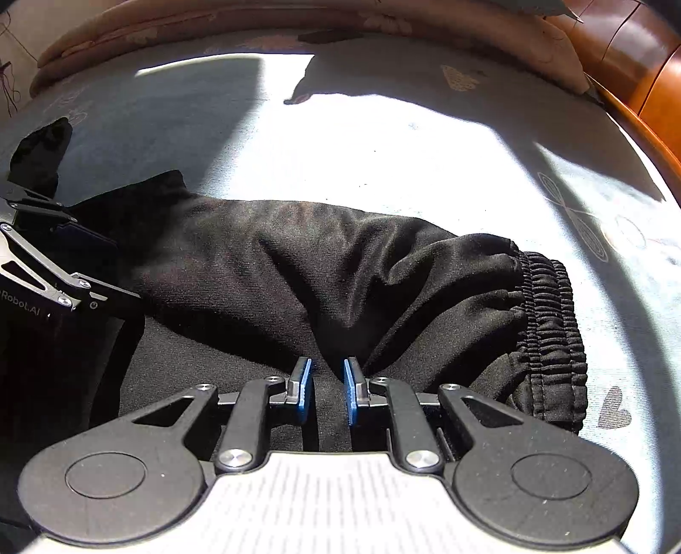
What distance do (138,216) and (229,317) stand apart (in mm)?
144

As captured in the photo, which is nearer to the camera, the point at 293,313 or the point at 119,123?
the point at 293,313

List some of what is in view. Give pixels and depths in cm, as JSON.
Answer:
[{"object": "grey-blue patterned bedsheet", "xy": [383, 141], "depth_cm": 27.9}]

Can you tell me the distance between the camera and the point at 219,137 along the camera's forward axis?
0.280 meters

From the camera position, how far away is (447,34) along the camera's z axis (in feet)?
1.789

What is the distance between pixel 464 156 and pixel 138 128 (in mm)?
384

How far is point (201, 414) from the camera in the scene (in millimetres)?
73

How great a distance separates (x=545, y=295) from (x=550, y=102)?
1.827 ft

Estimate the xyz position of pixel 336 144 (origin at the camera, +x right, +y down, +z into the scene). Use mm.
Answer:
(0, -140, 273)

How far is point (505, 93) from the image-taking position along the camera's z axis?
409 mm

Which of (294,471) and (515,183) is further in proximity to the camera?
(515,183)

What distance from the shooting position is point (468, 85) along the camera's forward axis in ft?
1.308

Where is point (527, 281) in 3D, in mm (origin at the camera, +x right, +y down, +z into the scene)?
(103, -8, 150)

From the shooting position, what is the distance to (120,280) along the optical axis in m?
0.187

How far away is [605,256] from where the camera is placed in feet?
0.722

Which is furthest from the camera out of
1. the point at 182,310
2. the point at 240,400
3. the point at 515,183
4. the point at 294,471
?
the point at 515,183

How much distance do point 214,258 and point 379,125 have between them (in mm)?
226

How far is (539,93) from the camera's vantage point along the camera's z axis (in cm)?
44.9
